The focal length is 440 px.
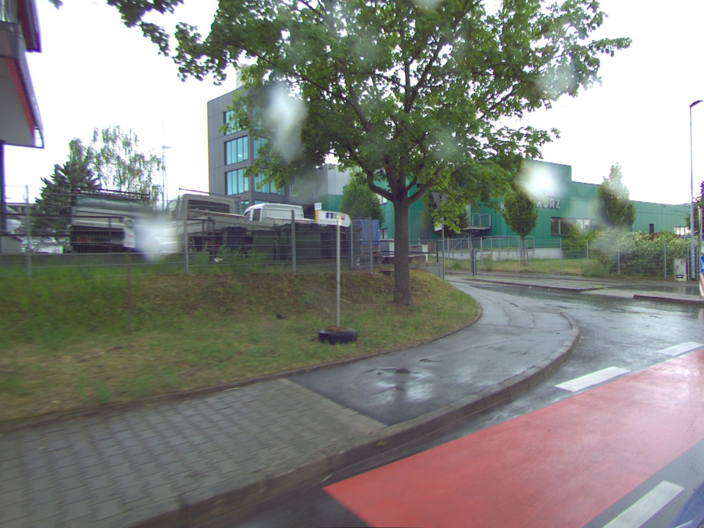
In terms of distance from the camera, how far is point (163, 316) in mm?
7385

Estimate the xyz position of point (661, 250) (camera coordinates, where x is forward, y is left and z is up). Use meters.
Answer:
(25.46, -18.67, 0.80)

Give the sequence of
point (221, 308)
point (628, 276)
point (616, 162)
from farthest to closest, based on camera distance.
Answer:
point (616, 162)
point (628, 276)
point (221, 308)

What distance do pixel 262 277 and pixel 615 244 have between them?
24.4 m

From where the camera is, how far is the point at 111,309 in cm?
705

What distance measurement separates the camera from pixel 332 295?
1019 cm

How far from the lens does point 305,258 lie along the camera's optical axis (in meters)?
12.3

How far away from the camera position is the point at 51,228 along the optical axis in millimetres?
7554

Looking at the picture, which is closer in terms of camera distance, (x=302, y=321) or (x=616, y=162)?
(x=302, y=321)

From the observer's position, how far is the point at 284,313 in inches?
341

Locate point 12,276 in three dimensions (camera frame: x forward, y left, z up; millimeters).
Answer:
(7525, 5613, -197)

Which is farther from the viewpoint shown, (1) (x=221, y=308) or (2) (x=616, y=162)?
(2) (x=616, y=162)

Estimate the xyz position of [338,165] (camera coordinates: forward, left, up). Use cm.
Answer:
(1298, 38, 283)

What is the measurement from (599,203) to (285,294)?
87.7 feet

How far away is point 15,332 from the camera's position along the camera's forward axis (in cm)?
597

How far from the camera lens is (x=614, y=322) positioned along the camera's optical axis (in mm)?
9345

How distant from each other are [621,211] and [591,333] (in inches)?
947

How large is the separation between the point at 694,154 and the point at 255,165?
26945 mm

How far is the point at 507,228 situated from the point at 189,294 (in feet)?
111

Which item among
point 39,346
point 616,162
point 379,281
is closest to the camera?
point 39,346

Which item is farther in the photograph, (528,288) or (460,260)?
(460,260)

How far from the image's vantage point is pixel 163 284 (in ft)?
26.8

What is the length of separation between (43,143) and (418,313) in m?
13.7
